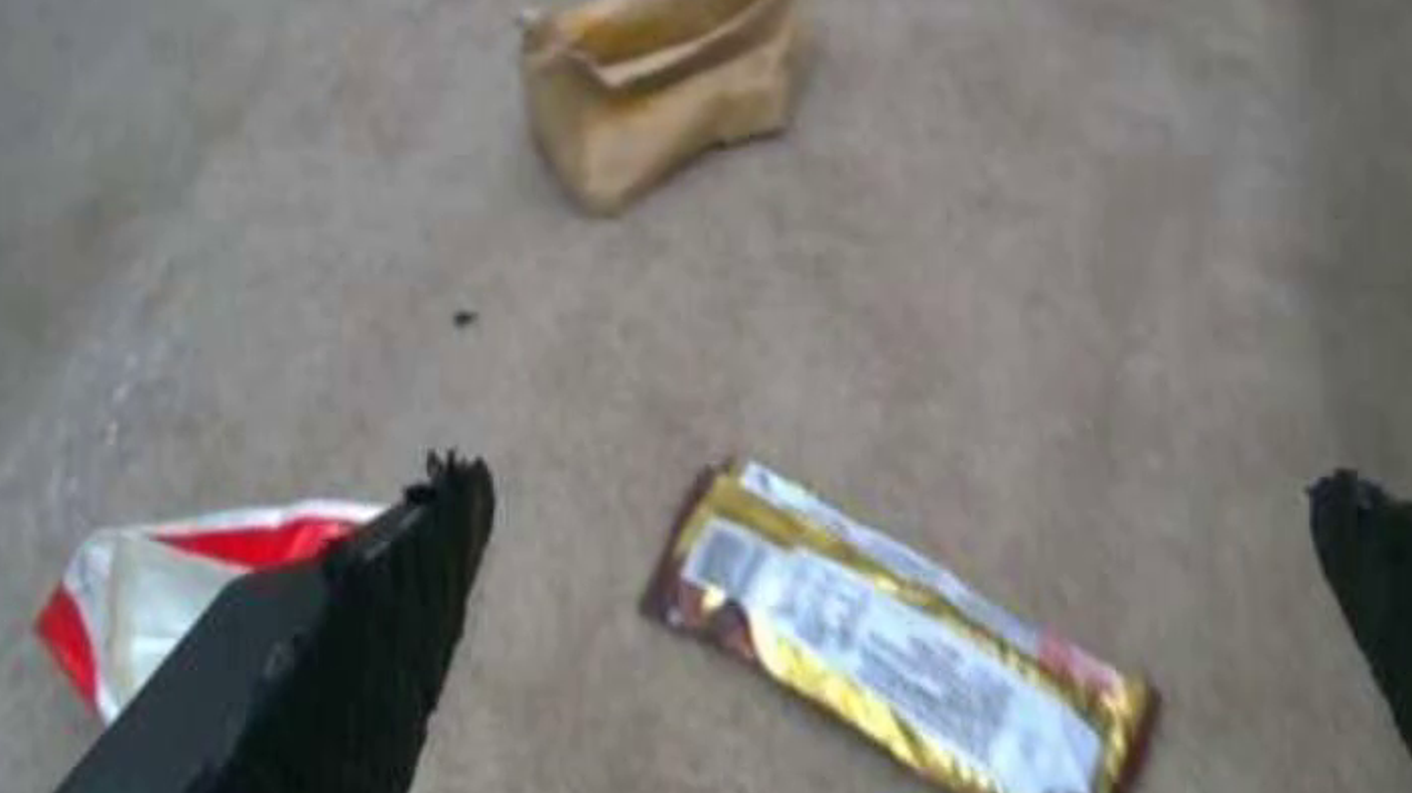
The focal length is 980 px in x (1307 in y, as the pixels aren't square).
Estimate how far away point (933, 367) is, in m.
0.48
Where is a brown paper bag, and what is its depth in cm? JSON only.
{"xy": [655, 73], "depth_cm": 54.3}
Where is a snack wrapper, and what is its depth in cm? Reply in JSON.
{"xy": [983, 701], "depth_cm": 38.0}
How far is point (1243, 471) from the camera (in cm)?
44.8
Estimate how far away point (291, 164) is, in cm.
58.2
